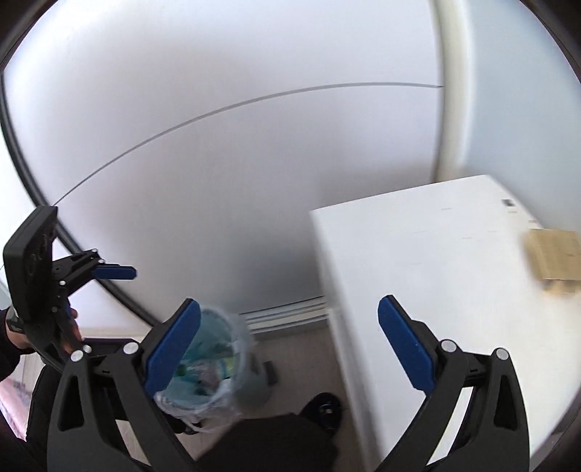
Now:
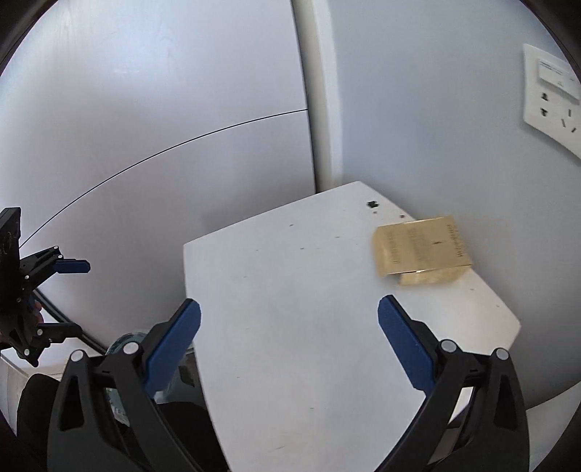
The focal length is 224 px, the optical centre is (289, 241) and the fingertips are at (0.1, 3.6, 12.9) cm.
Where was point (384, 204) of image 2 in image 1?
[518, 205]
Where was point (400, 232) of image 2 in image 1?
[548, 239]
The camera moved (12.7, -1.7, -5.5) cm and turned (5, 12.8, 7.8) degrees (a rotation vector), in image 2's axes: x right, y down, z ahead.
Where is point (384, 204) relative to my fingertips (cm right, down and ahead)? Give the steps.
In image 1: (518, 205)
Lens distortion: too large to triangulate
Estimated depth ~ 32.2 cm
Right of the camera ~ 14.7 cm
Down from the camera ~ -5.6 cm
From the fingertips = (right, down, depth) - fingertips = (14.7, -5.6, 32.2) - (0.1, 3.6, 12.9) = (14.6, -9.2, 19.3) cm
Between the fingers? no
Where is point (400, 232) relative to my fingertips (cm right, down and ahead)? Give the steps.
In image 1: (548, 239)
Lens distortion: too large to triangulate
Estimated depth ~ 23.0 cm
Right of the camera ~ 12.5 cm
Down from the camera ~ -0.9 cm
From the fingertips = (right, down, depth) - fingertips = (12.5, -0.9, 23.0) - (0.1, 3.6, 12.9) = (12.4, -4.5, 10.1) cm
Between the fingers? no
